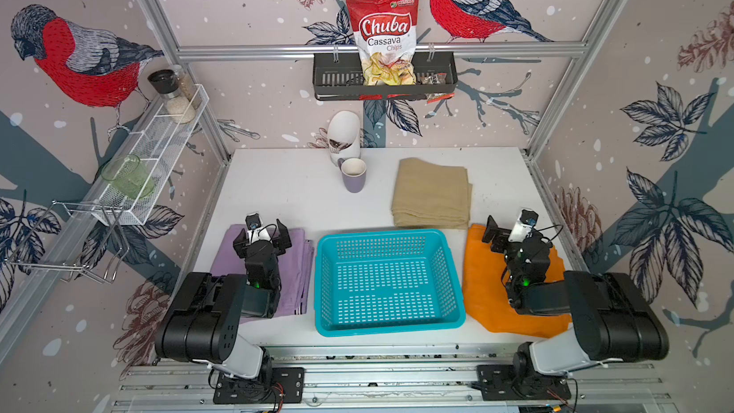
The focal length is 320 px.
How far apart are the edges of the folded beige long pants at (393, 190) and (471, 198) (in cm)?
25.5
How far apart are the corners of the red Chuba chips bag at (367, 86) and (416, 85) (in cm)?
13.6
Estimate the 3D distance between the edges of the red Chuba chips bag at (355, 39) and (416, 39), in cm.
15.9
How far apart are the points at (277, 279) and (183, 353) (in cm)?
32.0
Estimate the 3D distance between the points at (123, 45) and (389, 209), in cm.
83.9
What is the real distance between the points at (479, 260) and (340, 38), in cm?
76.6
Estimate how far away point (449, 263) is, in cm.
84.1
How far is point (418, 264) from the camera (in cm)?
94.8
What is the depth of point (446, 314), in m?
0.822
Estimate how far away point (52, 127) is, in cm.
61.2
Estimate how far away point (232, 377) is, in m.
0.580
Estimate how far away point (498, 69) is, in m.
1.044
